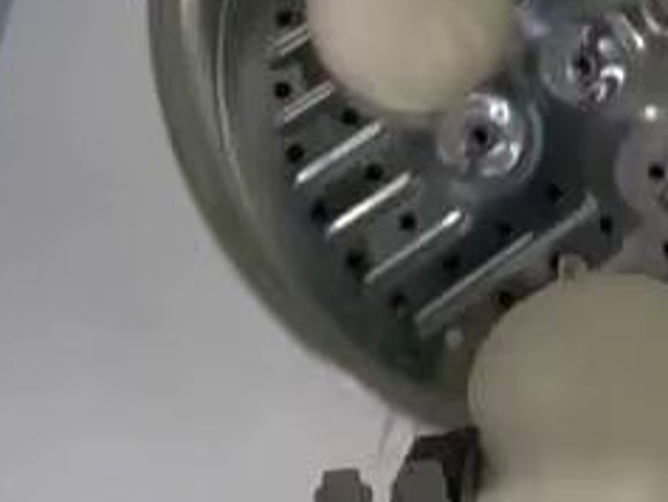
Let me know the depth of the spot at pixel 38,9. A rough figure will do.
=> 0.54 meters
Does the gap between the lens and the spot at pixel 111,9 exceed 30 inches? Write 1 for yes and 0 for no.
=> 0
